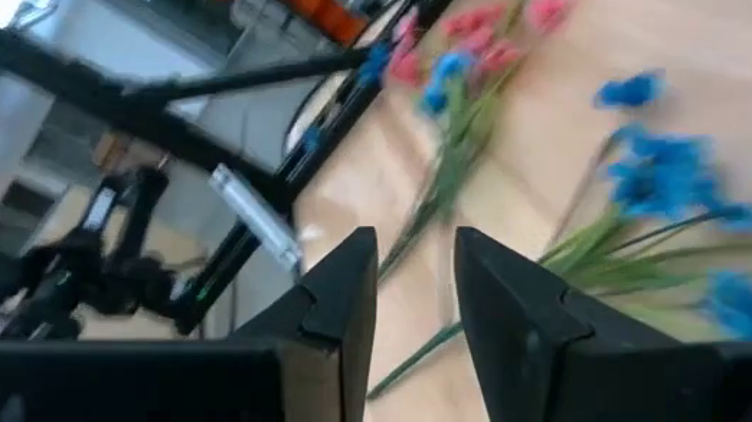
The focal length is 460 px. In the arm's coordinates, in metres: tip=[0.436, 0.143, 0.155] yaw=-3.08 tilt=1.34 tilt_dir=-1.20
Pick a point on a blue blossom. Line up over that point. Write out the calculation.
Blue blossom: at (630, 92)
Where the gripper would land: (725, 402)
Error right in the image ~ 0.039 m (as if seen from straight overhead; perspective puts the point's pixel left of the landing spot)
Error up in the image ~ 0.145 m
Image right, in the arm's axes = (cos(yaw), sin(yaw)) = (cos(-3.08), sin(-3.08)) = (-0.998, -0.062)
Image up, in the arm's axes = (-sin(yaw), cos(yaw)) = (0.062, -0.998)
Move = error right * image right + error up * image up = 0.039 * (-0.998, -0.062) + 0.145 * (0.062, -0.998) = (-0.030, -0.147) m
New position = tip + move = (0.436, 0.143) + (-0.030, -0.147) = (0.406, -0.004) m
Distance to move = sqrt((-0.030)**2 + (-0.147)**2) = 0.150 m
Already lined up (within 0.02 m)? 0.150 >= 0.02, so no
